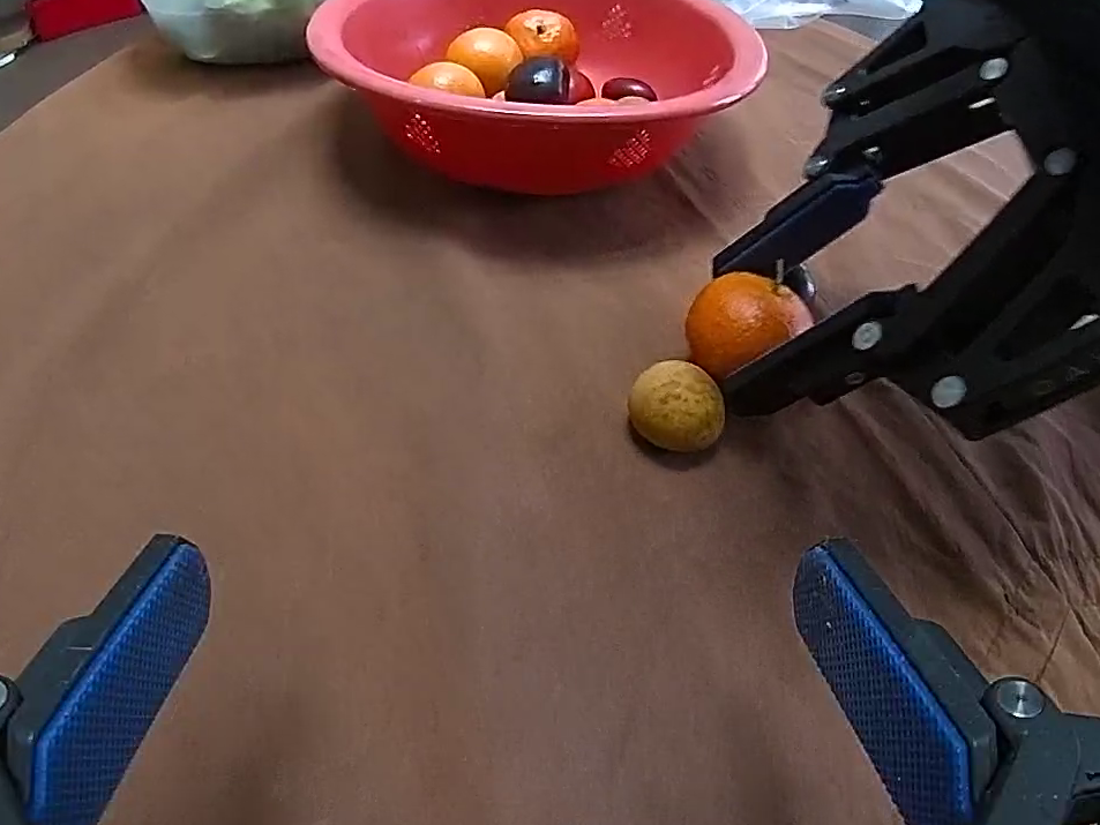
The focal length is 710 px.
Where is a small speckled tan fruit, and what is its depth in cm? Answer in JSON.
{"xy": [679, 411], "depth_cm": 18.6}
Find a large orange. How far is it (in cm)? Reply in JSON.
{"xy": [736, 317], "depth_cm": 19.2}
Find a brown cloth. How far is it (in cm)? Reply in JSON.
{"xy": [499, 792], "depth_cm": 13.2}
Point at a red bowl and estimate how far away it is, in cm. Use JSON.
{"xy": [640, 25], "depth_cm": 34.0}
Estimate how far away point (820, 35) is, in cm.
45.2
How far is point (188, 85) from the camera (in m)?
0.361
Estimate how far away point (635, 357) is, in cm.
22.4
